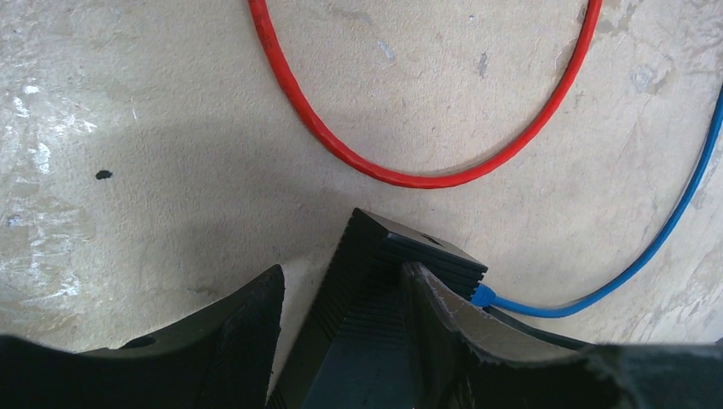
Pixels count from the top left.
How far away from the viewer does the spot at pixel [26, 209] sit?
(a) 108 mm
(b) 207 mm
a
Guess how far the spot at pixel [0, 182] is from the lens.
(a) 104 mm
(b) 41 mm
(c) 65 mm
a
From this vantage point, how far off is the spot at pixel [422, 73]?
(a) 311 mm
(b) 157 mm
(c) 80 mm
b
